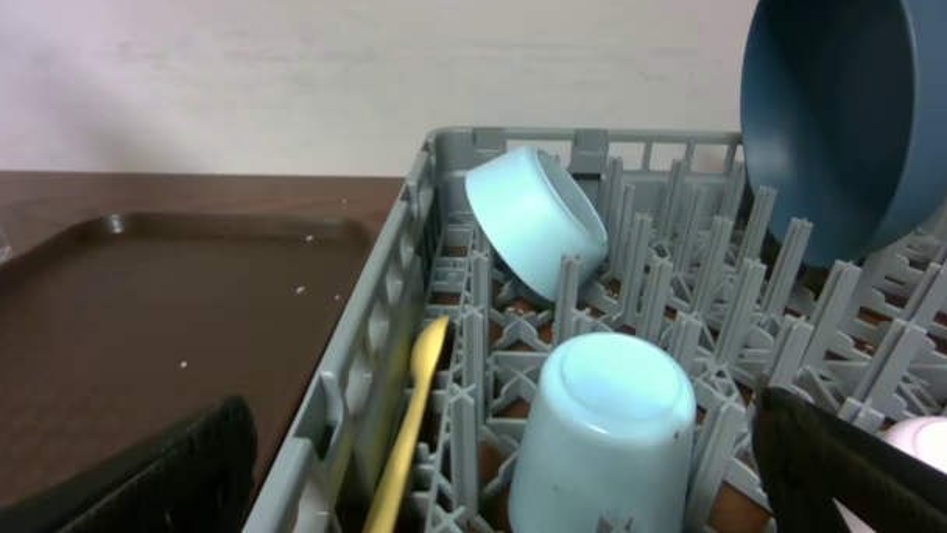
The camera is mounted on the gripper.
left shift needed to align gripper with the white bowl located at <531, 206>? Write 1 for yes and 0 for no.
0
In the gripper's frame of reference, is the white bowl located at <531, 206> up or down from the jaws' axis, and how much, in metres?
For the arm to point straight at the white bowl located at <531, 206>, its up/down shift in gripper coordinates is 0.036 m down.
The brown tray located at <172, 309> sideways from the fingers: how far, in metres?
0.249 m left to line up with the brown tray located at <172, 309>.
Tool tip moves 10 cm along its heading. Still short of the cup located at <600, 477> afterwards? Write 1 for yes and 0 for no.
0
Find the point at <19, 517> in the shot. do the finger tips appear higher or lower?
The finger tips are higher in the shot.
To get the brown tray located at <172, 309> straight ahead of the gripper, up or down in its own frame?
In the tool frame, pointing straight at the brown tray located at <172, 309> requires the gripper to move down.
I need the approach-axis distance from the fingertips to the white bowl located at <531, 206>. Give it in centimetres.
The white bowl located at <531, 206> is 23.0 cm ahead.
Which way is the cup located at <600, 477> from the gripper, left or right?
Going by the photo, right.
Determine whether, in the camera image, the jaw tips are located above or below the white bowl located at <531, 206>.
In the camera image, the jaw tips are below the white bowl located at <531, 206>.
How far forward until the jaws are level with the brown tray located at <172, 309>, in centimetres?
About 25.8 cm, forward only.
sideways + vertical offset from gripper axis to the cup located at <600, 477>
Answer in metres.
The sideways and vertical offset from the gripper's axis to the cup located at <600, 477> is 0.036 m right and 0.071 m down.
